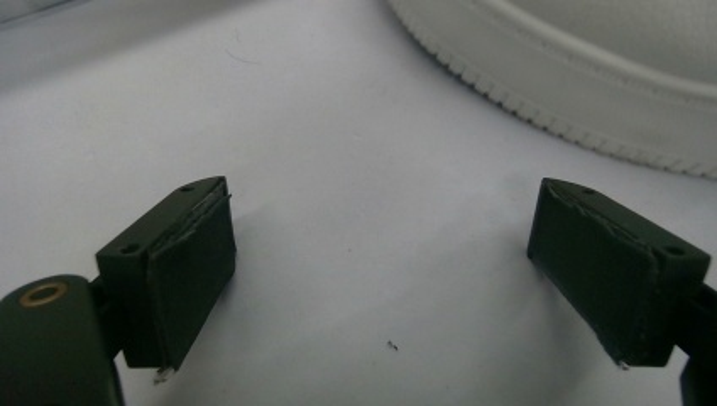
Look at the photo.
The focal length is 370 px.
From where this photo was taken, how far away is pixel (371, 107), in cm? 12.5 centimetres
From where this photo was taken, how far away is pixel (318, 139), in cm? 12.0 centimetres
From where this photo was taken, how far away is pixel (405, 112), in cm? 12.5 centimetres
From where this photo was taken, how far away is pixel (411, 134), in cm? 12.1 centimetres
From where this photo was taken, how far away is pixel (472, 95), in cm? 12.8 centimetres
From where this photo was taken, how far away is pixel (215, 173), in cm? 11.4 centimetres
